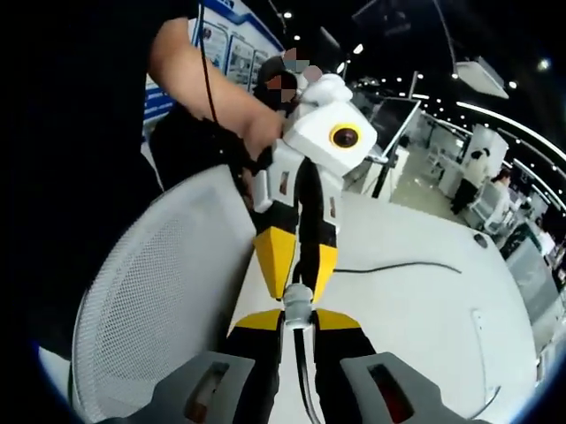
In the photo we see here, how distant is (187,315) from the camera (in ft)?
0.697

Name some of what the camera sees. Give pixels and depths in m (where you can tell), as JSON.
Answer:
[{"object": "gland", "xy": [298, 305], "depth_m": 0.109}, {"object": "thin dark cable", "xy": [302, 362]}]

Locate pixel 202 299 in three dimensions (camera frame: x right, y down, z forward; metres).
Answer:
(-0.138, 0.123, 0.247)

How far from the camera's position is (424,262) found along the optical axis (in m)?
0.401

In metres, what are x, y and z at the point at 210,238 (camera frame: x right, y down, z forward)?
(-0.136, 0.032, 0.294)

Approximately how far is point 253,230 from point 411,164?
468.6 centimetres

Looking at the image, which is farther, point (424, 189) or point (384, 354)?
point (424, 189)

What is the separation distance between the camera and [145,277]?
0.555 ft

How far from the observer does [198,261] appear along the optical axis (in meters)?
0.262

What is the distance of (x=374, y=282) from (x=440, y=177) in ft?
14.747

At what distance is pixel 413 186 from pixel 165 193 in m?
3.589

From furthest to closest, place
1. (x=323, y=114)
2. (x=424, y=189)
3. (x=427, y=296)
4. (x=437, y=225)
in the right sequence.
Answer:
(x=424, y=189)
(x=437, y=225)
(x=427, y=296)
(x=323, y=114)

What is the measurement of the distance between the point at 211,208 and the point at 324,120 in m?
0.245

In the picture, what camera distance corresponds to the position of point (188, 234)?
252 mm

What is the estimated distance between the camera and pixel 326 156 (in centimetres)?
15.8

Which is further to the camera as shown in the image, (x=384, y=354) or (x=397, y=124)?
(x=397, y=124)

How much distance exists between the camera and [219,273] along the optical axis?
0.296 meters

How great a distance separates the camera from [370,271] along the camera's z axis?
0.361m
